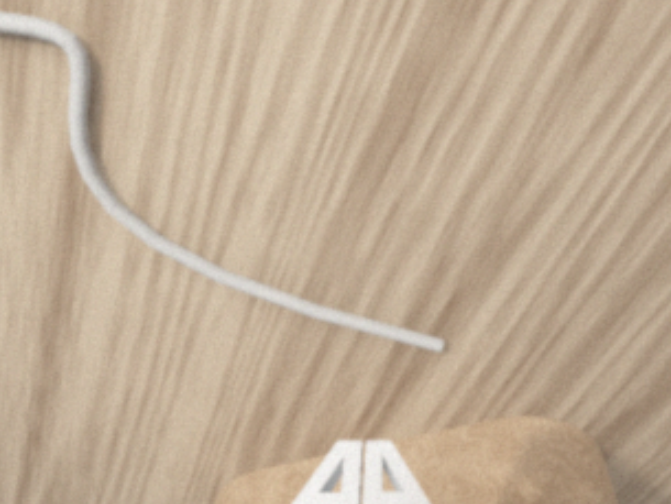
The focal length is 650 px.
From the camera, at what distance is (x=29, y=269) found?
0.733ft

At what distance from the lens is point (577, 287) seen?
8.31 inches

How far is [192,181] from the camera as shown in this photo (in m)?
0.199

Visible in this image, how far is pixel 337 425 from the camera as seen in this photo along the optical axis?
26.0 cm

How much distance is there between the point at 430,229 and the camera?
0.202m

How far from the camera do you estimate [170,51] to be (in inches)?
6.96

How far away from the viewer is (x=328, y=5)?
167 millimetres

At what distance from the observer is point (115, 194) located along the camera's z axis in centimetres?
20.4

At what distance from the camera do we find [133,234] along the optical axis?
21.2 centimetres
